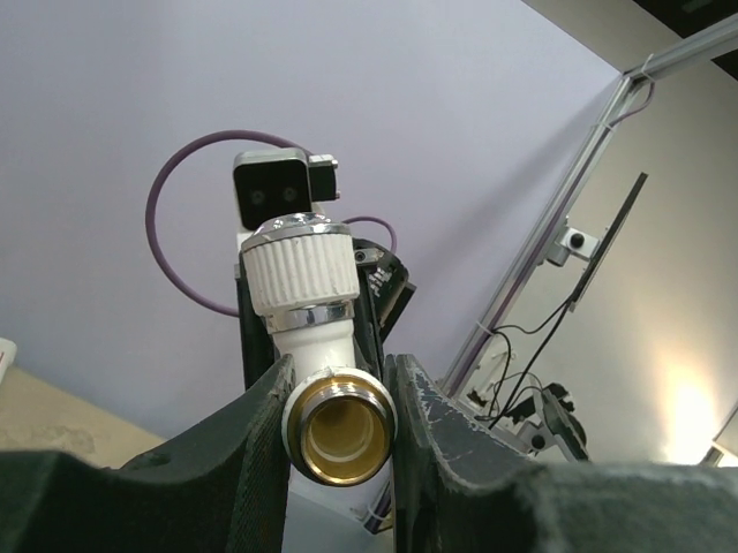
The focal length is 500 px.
Which is the more faraway one, the knob seen at (x=300, y=267) or pixel (x=655, y=381)? -> Pixel (x=655, y=381).
Which is the more faraway one, pixel (x=525, y=52) or pixel (x=623, y=320)? -> Pixel (x=623, y=320).
Which is the more faraway one, pixel (x=24, y=58) or pixel (x=242, y=211)? -> Pixel (x=24, y=58).
What's the camera's distance to pixel (x=294, y=50), in cm? -> 80.6 cm or so.
If you stretched a string from the knob seen at (x=300, y=267) straight to pixel (x=525, y=52), how long would it be, in cm? -> Roughly 82.7 cm in a straight line.
Range to pixel (x=166, y=409), in cm? -> The depth is 85.7 cm.
What's the straight distance from pixel (x=294, y=50) over to pixel (x=166, y=409), in cm? -> I get 64.2 cm.
